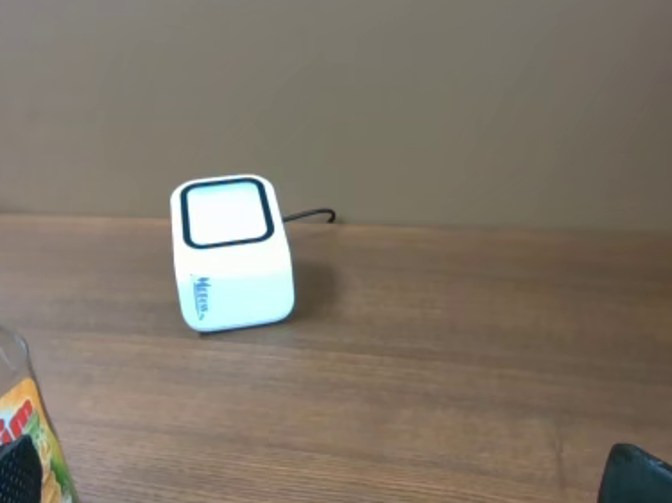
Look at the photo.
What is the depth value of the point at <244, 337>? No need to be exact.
18 inches

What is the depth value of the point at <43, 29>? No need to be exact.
23 inches

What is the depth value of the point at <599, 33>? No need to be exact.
20 inches

